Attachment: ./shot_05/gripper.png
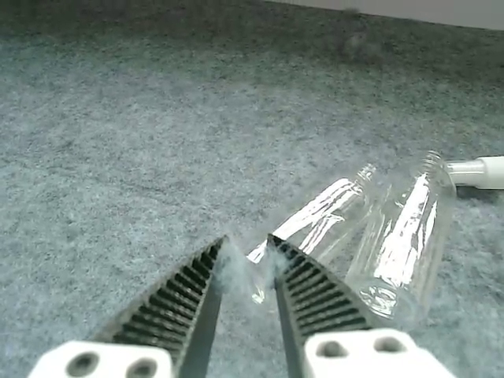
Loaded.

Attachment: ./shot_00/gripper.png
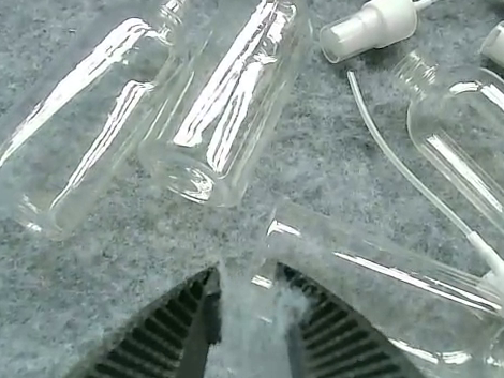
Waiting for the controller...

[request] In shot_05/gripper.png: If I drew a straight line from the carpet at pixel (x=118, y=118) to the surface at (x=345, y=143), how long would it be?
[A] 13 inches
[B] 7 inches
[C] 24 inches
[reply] B
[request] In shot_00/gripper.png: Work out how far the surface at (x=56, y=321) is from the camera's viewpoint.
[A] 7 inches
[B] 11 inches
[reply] A
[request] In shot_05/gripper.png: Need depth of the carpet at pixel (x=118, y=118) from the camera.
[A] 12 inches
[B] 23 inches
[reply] A
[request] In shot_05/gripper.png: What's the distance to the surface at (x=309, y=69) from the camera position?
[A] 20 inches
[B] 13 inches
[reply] B
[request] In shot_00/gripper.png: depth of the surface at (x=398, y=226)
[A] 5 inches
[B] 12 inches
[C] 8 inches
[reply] C
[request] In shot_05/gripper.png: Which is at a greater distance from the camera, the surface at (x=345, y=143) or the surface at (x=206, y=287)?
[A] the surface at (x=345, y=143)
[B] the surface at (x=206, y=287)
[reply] A
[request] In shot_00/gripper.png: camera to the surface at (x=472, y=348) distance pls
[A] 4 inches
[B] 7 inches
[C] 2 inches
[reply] B
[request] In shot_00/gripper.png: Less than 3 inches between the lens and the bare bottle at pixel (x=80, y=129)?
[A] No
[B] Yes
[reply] A
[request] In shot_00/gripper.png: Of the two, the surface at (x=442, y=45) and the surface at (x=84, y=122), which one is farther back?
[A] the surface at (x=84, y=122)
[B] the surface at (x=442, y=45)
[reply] B
